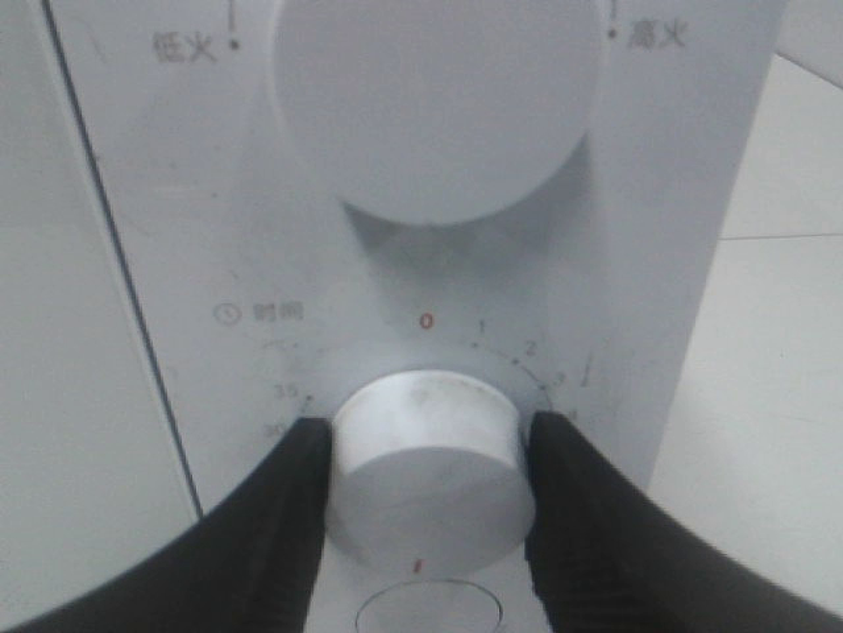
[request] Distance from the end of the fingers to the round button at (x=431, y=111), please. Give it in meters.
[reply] about 0.069 meters
